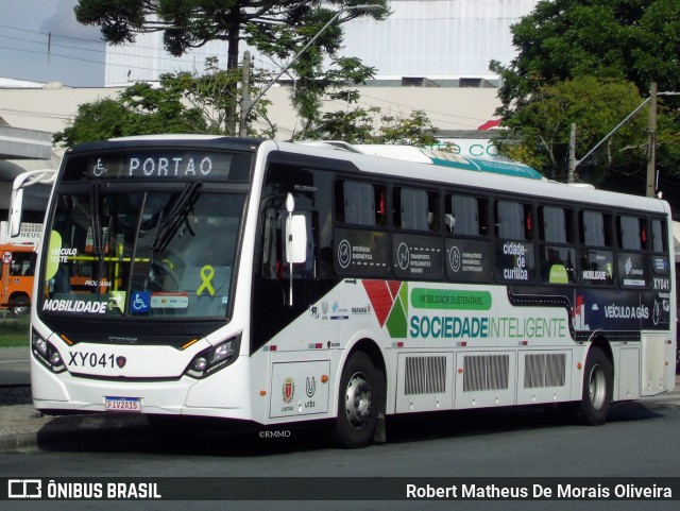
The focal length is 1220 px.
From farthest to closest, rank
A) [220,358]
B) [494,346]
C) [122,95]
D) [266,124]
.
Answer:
1. [266,124]
2. [122,95]
3. [494,346]
4. [220,358]

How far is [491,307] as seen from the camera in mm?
15242

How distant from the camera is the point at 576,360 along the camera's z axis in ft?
55.7

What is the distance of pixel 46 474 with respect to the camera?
34.2 ft

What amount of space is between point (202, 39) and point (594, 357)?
24.6 m

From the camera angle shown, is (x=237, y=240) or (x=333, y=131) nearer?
(x=237, y=240)

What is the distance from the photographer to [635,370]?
1855 centimetres

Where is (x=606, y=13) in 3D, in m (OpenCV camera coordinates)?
(9.87, -8.98, 45.25)

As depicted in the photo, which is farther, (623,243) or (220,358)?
(623,243)

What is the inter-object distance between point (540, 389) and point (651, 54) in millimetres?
31019

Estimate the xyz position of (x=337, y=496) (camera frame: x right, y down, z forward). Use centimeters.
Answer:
(-2, 189, 955)

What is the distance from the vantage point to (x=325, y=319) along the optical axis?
12.5 metres

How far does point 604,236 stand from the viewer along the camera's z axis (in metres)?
17.9

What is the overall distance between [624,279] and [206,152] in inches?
334

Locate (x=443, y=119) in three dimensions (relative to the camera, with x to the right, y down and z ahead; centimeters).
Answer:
(598, -785, 7044)

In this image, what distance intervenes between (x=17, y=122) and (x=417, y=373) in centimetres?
6466

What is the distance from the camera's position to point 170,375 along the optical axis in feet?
37.2

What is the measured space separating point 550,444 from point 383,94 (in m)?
57.5

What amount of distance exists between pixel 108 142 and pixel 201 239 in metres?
1.56

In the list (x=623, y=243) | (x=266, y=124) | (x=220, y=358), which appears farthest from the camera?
(x=266, y=124)

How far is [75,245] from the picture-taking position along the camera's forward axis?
12102mm

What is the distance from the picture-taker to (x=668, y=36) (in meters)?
43.6

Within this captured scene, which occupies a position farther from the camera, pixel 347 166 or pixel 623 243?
pixel 623 243
